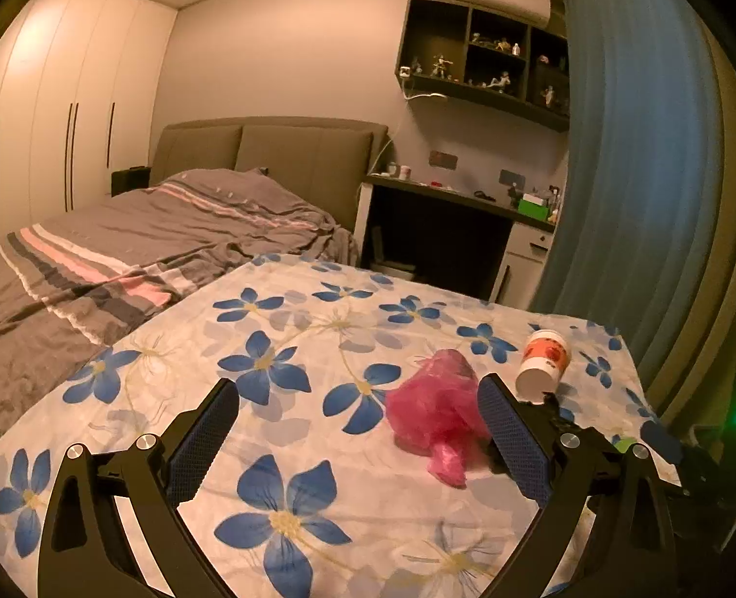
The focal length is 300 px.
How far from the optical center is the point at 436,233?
1.490m

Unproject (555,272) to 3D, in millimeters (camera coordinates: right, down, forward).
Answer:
(802, -114, 1077)

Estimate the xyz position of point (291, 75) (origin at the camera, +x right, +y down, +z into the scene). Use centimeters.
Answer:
(-50.1, -150.2, 152.0)

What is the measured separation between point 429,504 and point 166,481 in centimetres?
19.4

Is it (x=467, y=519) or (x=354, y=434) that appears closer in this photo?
(x=467, y=519)

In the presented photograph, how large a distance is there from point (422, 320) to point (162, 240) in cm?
95.3

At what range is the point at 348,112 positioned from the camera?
5.222 ft

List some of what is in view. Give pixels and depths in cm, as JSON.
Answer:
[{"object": "cup", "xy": [544, 361], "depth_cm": 29.0}, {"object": "pink bag", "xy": [435, 412], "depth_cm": 21.1}]

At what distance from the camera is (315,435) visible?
227mm

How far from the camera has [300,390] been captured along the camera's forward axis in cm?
27.2

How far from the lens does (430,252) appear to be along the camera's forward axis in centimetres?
154.9

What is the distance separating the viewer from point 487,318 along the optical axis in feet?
1.604

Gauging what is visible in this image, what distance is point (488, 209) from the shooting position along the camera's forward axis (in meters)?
1.198

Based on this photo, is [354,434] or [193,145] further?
[193,145]

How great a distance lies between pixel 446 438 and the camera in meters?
0.218

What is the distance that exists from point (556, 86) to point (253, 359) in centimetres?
196.2

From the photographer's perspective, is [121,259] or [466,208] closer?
[121,259]

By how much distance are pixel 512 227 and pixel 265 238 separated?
1064 mm
